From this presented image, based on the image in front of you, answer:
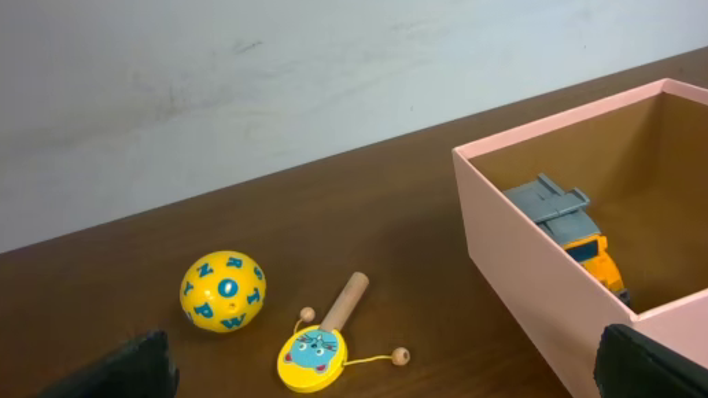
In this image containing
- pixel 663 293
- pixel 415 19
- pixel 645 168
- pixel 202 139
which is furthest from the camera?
pixel 202 139

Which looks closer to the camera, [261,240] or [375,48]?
[261,240]

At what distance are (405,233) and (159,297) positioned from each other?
24.5cm

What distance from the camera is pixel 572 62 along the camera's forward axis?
0.613 meters

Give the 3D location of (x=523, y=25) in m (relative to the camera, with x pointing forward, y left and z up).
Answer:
(0.580, -0.229, 0.235)

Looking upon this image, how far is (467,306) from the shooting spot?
32.7 centimetres

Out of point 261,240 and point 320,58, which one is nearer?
point 261,240

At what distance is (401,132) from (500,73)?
0.528 feet

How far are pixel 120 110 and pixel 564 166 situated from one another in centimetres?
51.5

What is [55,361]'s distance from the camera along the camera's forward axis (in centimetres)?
40.5

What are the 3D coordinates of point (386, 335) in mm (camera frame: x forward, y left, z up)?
(325, -24, -99)

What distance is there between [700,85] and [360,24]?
440 mm

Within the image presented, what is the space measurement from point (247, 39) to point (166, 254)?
0.886 ft

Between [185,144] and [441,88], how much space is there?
1.142 ft

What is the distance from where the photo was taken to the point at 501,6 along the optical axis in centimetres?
56.6

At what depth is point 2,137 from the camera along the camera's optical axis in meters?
0.567

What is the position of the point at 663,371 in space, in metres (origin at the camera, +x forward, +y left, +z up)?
(0.069, -0.051, -0.028)

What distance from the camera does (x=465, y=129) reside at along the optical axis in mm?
593

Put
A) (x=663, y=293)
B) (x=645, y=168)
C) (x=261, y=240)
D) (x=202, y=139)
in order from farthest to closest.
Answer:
(x=202, y=139) > (x=261, y=240) > (x=645, y=168) > (x=663, y=293)

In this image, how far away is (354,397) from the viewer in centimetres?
28.9

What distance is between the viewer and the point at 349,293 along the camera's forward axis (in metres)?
0.354

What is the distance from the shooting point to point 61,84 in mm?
547
